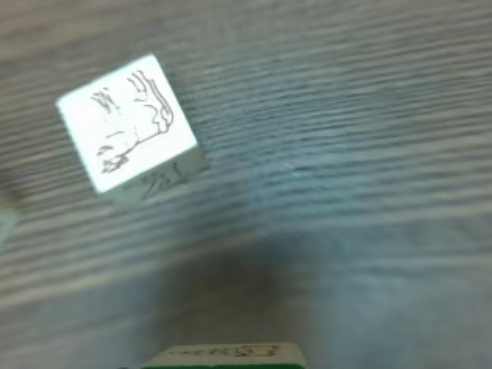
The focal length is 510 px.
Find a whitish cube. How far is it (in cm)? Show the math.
Position in the image: (124, 116)
Opposite edges: (82, 158), (182, 111)
Span in the image = √((182 − 82)² + (158 − 111)²) = 110 px
Real span ≈ 3.0 cm
Distance from the camera = focal length × real span / span in the image = 510 × 3.0 / 110 = 13.9 cm
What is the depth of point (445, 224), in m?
0.162
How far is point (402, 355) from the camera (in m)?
0.158
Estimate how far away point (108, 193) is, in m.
0.140
